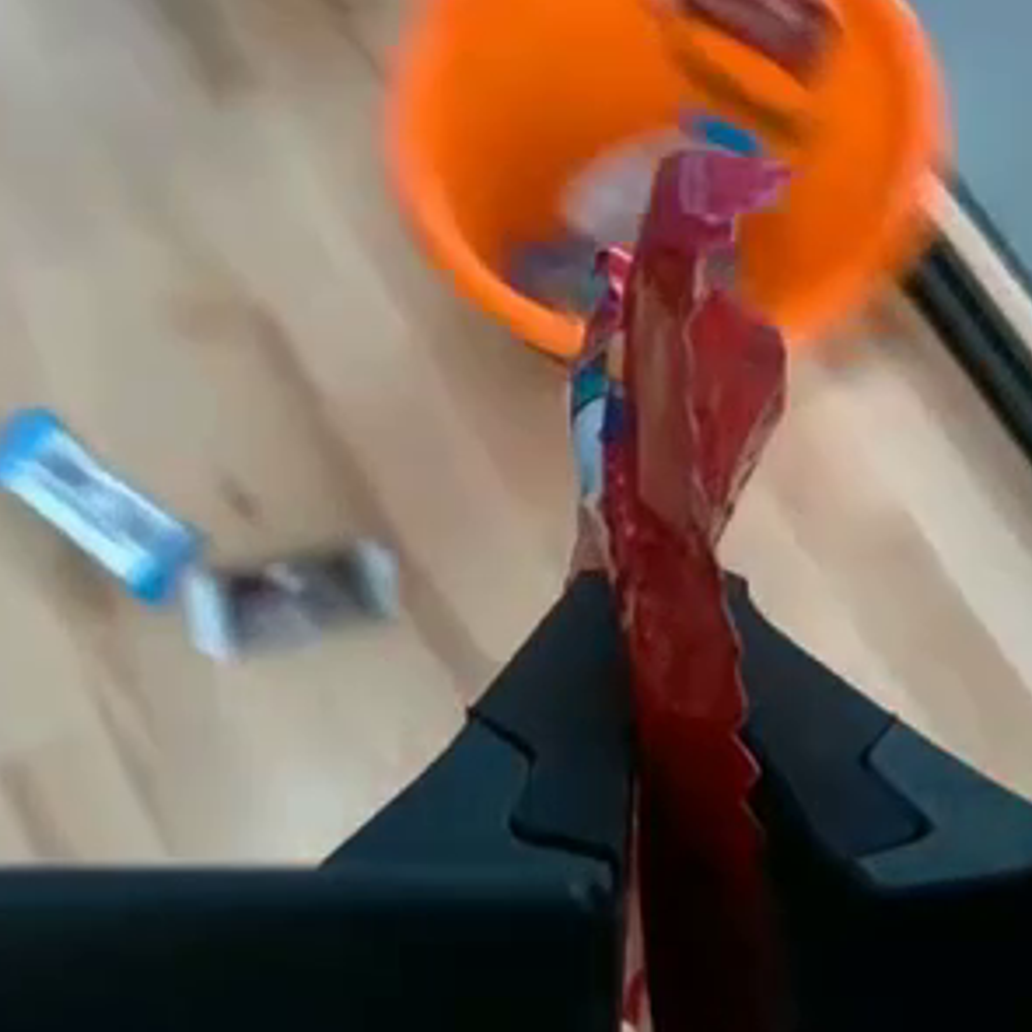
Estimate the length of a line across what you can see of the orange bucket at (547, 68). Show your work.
Actual size ~ 16.8 cm
Edges: (391, 131), (939, 90)
Size in the image = sqrt((939 - 391)**2 + (131 - 90)**2) = 550 px
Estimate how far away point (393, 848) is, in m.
0.06
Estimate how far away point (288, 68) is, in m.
0.51
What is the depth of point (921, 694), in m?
0.43
